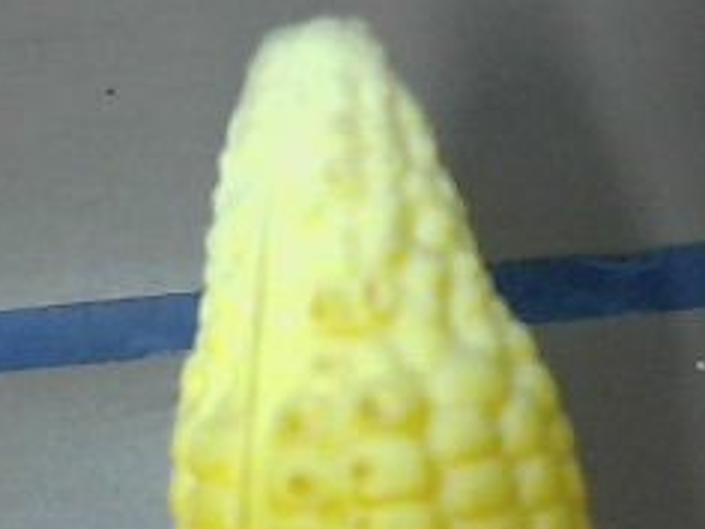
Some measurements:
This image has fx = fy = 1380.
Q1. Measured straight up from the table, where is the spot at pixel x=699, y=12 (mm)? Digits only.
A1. 0

